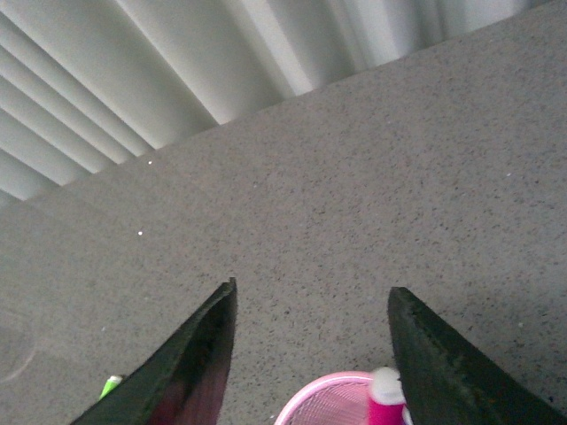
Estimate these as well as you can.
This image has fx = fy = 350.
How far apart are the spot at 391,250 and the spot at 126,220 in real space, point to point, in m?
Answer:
about 0.389 m
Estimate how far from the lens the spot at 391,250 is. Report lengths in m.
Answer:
about 0.290 m
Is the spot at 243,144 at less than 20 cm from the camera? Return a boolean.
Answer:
false
